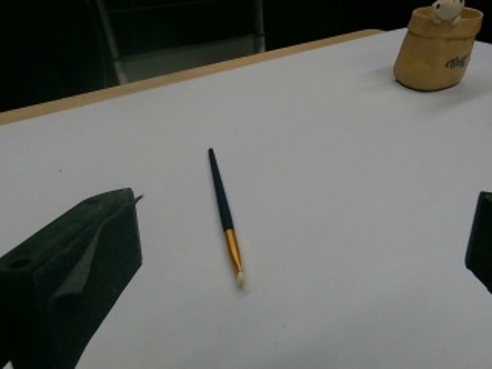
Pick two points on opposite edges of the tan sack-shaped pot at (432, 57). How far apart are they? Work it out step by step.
Actual size ≈ 7.7 cm
Edges: (406, 36), (470, 57)
Size in the image = √((470 − 406)² + (57 − 36)²) = 67 px
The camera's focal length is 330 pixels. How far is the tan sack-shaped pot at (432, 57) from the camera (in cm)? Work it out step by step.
Depth = focal length × actual size / size in the image = 330 × 7.7 / 67 = 37.9 cm
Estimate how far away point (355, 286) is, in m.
0.19
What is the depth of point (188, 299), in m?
0.19
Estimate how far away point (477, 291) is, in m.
0.18
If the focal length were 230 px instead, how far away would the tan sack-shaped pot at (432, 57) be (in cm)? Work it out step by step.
Depth = focal length × actual size / size in the image = 230 × 7.7 / 67 = 26.4 cm
